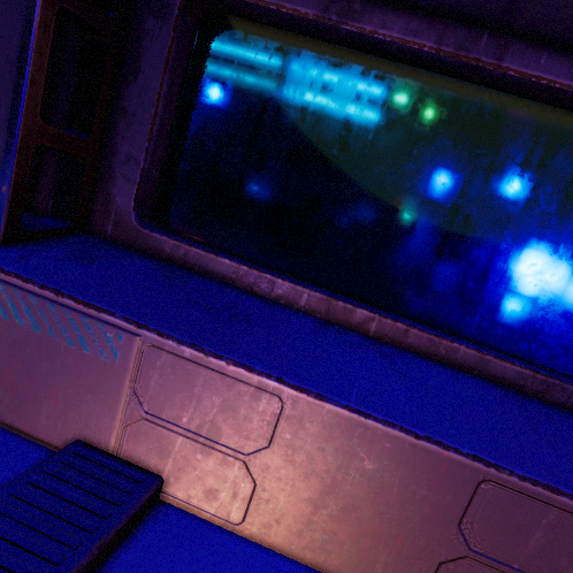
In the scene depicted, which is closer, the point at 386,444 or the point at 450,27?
the point at 386,444

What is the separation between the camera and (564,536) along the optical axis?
111 cm

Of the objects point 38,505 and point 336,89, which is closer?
point 38,505

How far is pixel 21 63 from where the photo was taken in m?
1.60

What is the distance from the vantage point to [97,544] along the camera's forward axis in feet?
3.76

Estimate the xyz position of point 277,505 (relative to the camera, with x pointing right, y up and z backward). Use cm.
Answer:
(-3, -83, -136)

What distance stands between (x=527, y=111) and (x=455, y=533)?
1.80 metres

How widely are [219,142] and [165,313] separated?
1.01 m

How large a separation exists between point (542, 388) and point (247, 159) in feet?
5.98

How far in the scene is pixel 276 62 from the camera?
191 cm

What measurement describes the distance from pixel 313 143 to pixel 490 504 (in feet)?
5.68

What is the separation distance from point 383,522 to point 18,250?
74.1 inches

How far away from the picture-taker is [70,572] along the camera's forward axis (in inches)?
41.3

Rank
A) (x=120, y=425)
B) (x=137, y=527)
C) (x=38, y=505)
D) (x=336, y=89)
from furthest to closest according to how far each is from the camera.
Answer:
(x=336, y=89) → (x=120, y=425) → (x=137, y=527) → (x=38, y=505)

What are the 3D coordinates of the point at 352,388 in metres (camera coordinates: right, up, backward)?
(0.25, -0.39, -1.36)

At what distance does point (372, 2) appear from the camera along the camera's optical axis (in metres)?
1.61

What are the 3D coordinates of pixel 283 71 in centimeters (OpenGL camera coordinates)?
(-1, 107, -190)

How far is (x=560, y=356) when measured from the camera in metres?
1.69

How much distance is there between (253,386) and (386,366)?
585 mm

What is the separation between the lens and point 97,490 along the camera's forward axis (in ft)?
4.38

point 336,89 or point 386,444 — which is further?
point 336,89

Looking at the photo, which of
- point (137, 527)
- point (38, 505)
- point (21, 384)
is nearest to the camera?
point (38, 505)

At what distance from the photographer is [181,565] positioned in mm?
1243
